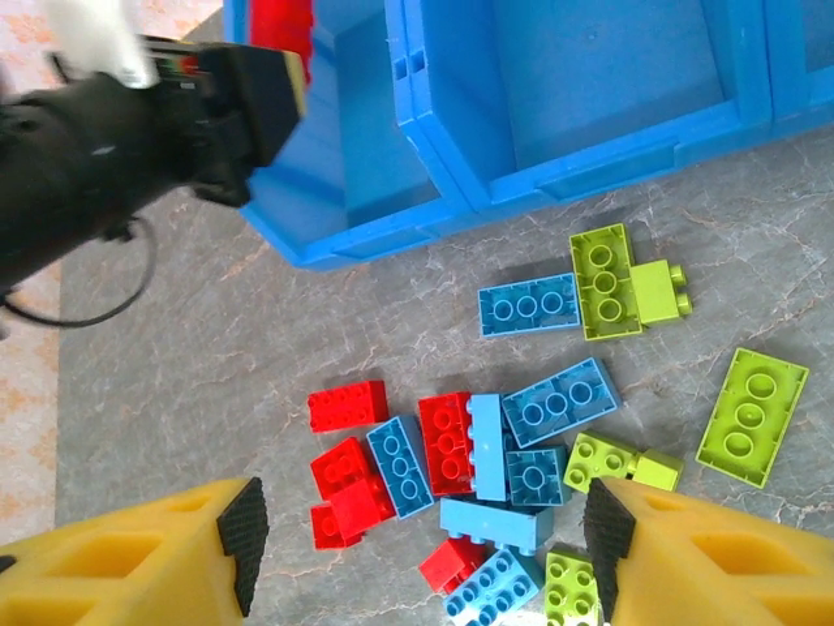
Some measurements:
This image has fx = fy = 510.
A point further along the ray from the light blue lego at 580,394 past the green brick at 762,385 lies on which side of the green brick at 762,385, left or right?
Right
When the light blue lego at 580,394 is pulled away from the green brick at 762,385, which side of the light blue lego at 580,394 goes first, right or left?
Left
